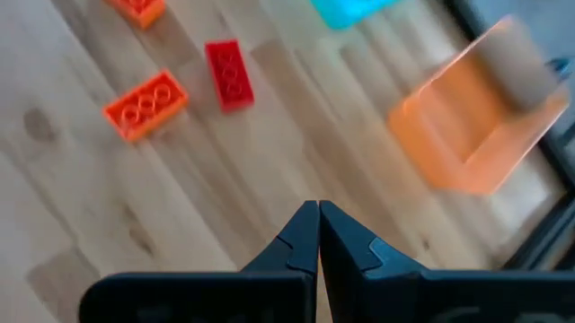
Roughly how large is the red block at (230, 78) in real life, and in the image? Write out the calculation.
True span ≈ 6.7 cm
Opposite edges: (220, 42), (239, 108)
Span in the image = sqrt((239 - 220)^2 + (108 - 42)^2) = 69 px
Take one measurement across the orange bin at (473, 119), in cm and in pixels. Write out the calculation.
True span ≈ 19.2 cm
Opposite edges: (419, 170), (545, 66)
Span in the image = sqrt((545 - 419)^2 + (170 - 66)^2) = 163 px
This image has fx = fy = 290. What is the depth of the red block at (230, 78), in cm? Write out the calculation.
Depth = focal length * true span / span in the image = 290 * 6.7 / 69 = 28.2 cm
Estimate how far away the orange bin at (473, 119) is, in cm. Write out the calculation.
Depth = focal length * true span / span in the image = 290 * 19.2 / 163 = 34.2 cm
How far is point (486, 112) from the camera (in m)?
0.38
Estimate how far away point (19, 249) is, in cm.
22.9
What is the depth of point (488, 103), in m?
0.39
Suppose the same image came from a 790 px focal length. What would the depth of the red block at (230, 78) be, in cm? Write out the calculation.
Depth = focal length * true span / span in the image = 790 * 6.7 / 69 = 76.7 cm
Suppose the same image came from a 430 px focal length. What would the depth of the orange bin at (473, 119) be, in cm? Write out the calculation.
Depth = focal length * true span / span in the image = 430 * 19.2 / 163 = 50.7 cm
